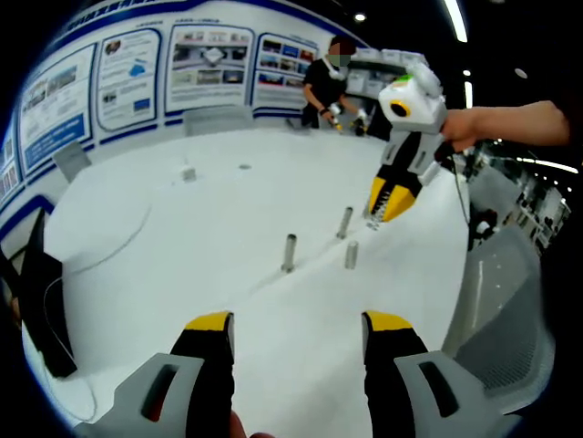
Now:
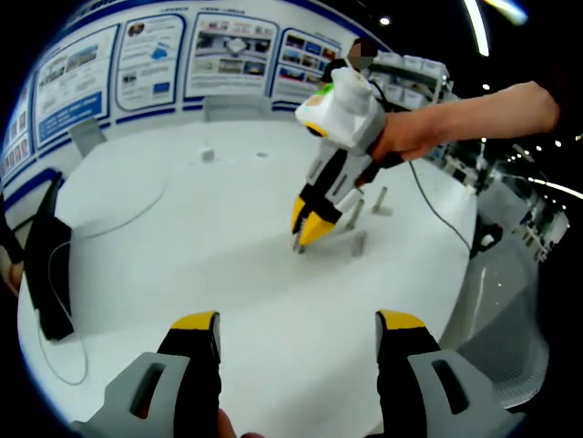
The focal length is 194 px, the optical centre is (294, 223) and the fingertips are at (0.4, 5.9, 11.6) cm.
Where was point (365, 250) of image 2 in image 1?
[358, 260]
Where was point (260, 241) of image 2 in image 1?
[252, 260]
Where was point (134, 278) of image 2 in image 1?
[128, 310]
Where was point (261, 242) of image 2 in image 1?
[253, 261]
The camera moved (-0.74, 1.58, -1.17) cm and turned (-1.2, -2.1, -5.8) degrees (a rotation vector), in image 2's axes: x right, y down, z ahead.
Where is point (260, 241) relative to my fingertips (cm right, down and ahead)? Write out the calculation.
Same point in image 1: (252, 260)
Lens distortion: too large to triangulate
Depth ≈ 27.4 cm
Right of the camera = (x − centre x) × depth / focal length = (260 − 294) × 27.4 / 194 = -4.8 cm
Down from the camera = (y − centre y) × depth / focal length = (241 − 223) × 27.4 / 194 = 2.5 cm
Offset = (right, down, depth) − fingertips = (-4.8, 2.5, 27.4) − (0.4, 5.9, 11.6) = (-5.2, -3.4, 15.8) cm
If I closed now, would that point be between the fingertips? no
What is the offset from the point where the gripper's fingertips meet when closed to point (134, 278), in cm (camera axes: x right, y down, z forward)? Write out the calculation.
Same point in image 1: (128, 310)
Lens distortion: too large to triangulate
Depth ≈ 17.4 cm
Right of the camera ≈ -20.2 cm
Down from the camera ≈ 7.0 cm
Offset = (right, down, depth) − fingertips = (-20.2, 7.0, 17.4) − (0.4, 5.9, 11.6) = (-20.6, 1.1, 5.8) cm
If I closed now, would that point be between the fingertips? no
